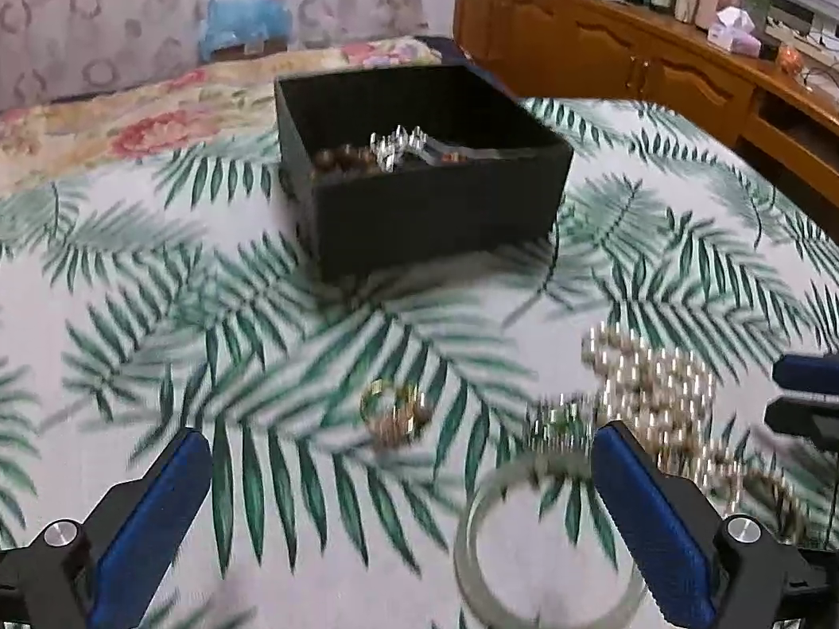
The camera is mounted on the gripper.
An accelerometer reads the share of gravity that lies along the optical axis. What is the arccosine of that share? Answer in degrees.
42
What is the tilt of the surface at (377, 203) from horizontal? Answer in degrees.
89
